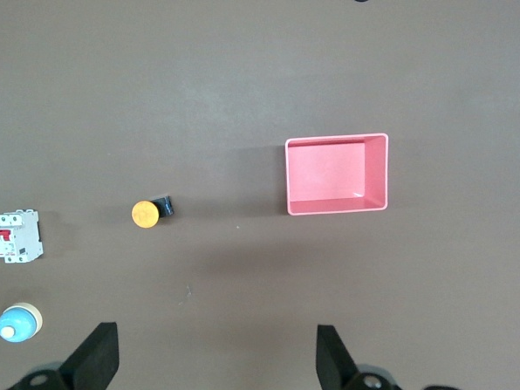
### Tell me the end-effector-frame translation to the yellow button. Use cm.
12.4 cm to the left, 2.2 cm up, 31.9 cm forward

